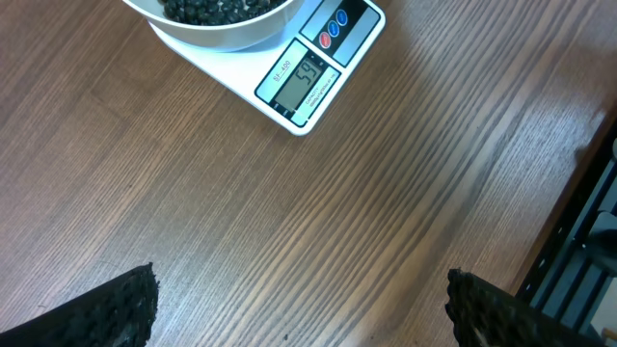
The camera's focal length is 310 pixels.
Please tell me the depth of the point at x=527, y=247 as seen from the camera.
30.9 cm.

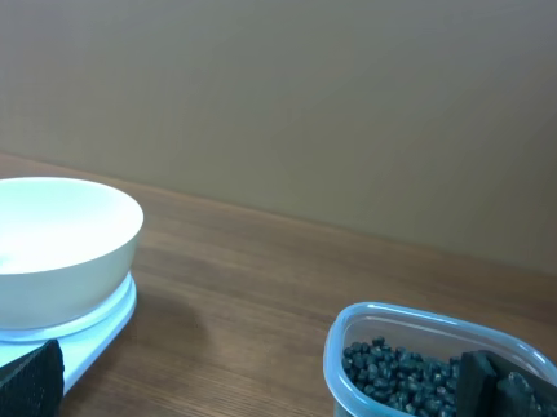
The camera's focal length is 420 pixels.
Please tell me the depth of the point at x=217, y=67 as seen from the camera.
58.6 cm.

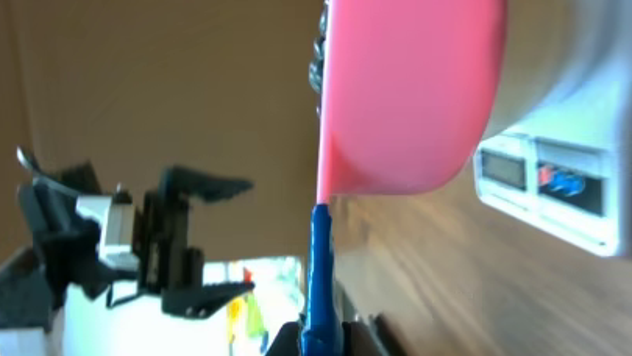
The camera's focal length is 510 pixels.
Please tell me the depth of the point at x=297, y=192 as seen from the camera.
110.1 cm.

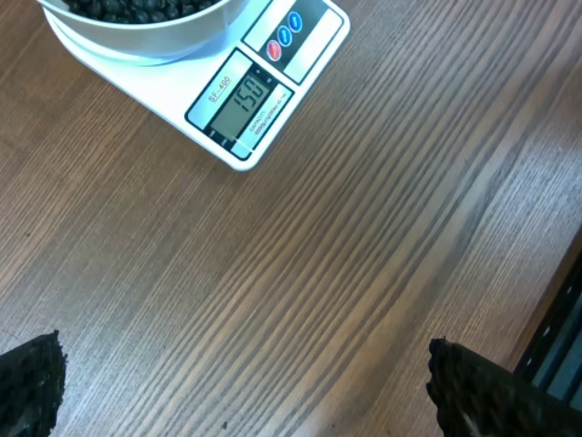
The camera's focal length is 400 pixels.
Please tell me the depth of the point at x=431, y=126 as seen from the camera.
32.8 cm.

